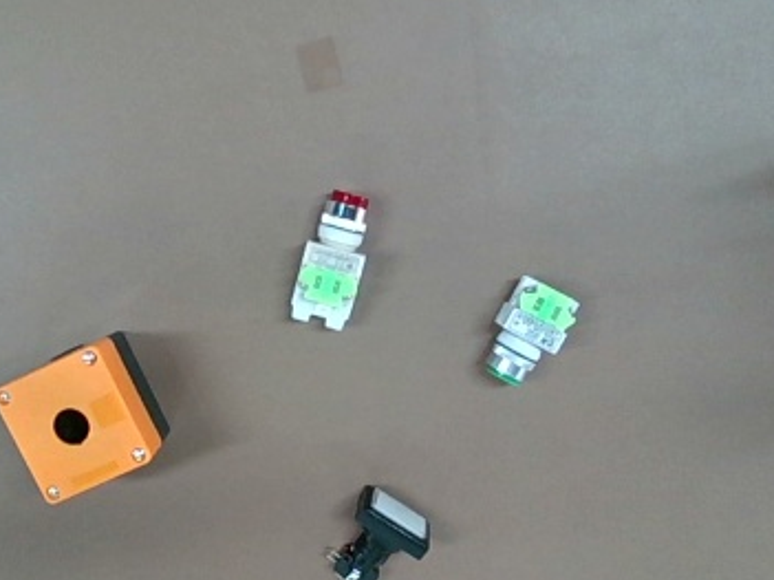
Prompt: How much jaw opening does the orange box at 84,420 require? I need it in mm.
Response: 87

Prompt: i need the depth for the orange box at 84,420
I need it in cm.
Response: 51.9

